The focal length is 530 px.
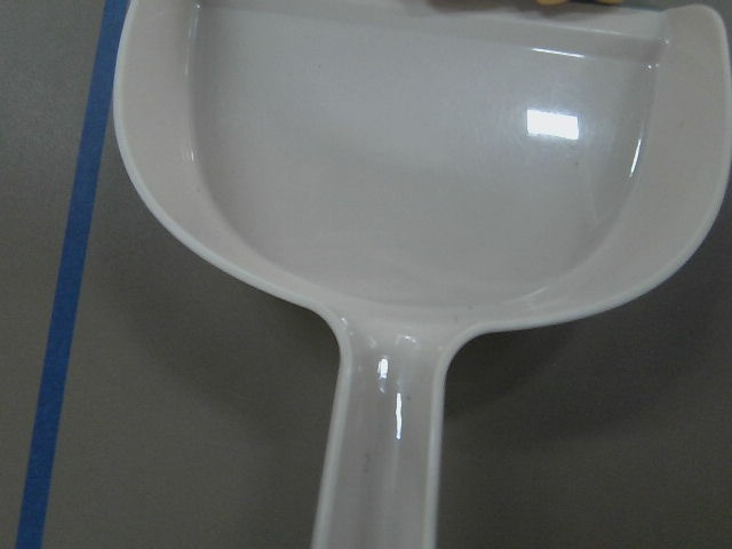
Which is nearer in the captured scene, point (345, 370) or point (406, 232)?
point (345, 370)

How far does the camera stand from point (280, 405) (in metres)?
0.214

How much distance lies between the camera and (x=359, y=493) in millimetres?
176

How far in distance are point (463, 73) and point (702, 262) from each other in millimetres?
131

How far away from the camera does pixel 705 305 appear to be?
0.222m

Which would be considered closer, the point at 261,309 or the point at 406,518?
the point at 406,518

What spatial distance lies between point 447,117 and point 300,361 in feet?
0.405

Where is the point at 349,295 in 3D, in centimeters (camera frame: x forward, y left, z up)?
(21.8, 0.7, -0.7)

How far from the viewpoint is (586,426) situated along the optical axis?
21.3 cm

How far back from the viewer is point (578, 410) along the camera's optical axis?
214 millimetres

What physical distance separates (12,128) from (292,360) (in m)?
0.160

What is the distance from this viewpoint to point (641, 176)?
228 mm

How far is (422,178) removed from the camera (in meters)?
0.229

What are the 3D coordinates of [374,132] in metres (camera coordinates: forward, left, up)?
(0.232, -0.003, 0.063)

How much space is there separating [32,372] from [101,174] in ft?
0.284

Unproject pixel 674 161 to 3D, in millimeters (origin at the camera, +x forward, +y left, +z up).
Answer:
(223, -129, 49)

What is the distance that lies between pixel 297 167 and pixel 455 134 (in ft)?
0.230

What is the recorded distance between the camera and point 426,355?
7.43 inches

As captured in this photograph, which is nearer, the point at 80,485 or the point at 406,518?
the point at 406,518

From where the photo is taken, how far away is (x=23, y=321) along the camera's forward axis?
21.8cm

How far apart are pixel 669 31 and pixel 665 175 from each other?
72 millimetres
